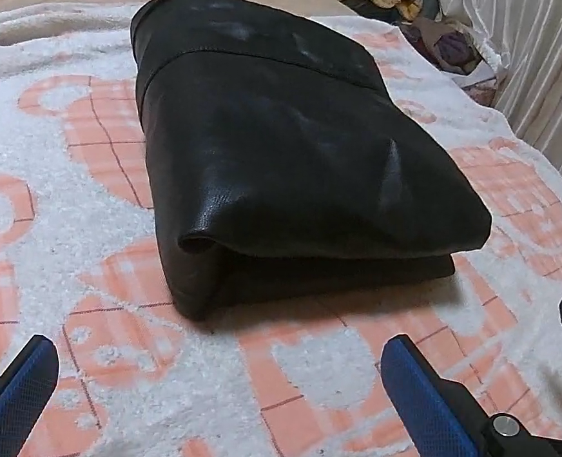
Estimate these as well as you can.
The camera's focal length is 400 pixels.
**Question:** What's the z-distance of the spot at pixel (x=77, y=341) from the camera (cm)?
**Answer:** 17 centimetres

**Question:** Distance from camera to the spot at pixel (x=531, y=353): does it exceed 10 centimetres? True or false?
**Answer:** true

**Question:** which one is more distant the spot at pixel (x=80, y=345) or the spot at pixel (x=435, y=418)
**Answer:** the spot at pixel (x=80, y=345)

**Question:** Guess how far the spot at pixel (x=248, y=277) is from the lens. Use cm.
**Answer:** 20 centimetres

**Question:** Using depth, how far is the spot at pixel (x=97, y=359) from the spot at pixel (x=435, y=418) (cm)?
**Answer:** 15 centimetres

**Question:** The spot at pixel (x=97, y=359) or the spot at pixel (x=11, y=102): which one is nearer the camera?
**Answer:** the spot at pixel (x=97, y=359)

**Question:** Measure the spot at pixel (x=531, y=353) to the spot at pixel (x=77, y=341), straight line. Use cm.
**Answer:** 31 centimetres

